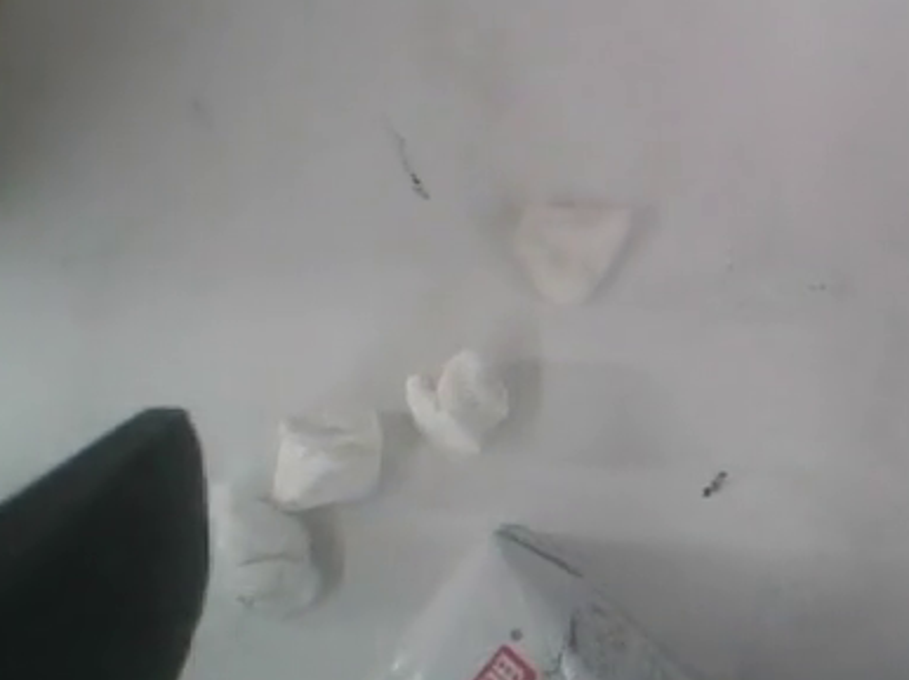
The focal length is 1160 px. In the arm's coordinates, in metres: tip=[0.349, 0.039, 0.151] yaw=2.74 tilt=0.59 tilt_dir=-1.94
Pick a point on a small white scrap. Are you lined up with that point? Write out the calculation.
Small white scrap: at (566, 243)
Spot straight below the gripper: (599, 493)
Offset right in the picture ≈ -0.009 m
Offset up in the picture ≈ 0.057 m
Picture right, in the arm's axes = (cos(yaw), sin(yaw)) = (cos(2.74), sin(2.74)) = (-0.920, 0.391)
Picture up, in the arm's axes = (-sin(yaw), cos(yaw)) = (-0.391, -0.920)
Move = offset right × picture right + offset up × picture up = -0.009 × (-0.920, 0.391) + 0.057 × (-0.391, -0.920) = (-0.014, -0.056) m
Target = tip + move = (0.349, 0.039) + (-0.014, -0.056) = (0.335, -0.017) m
Distance to move = √((-0.014)² + (-0.056)²) = 0.058 m
Lined up (within 0.02 m)? 0.058 ≥ 0.02, so no
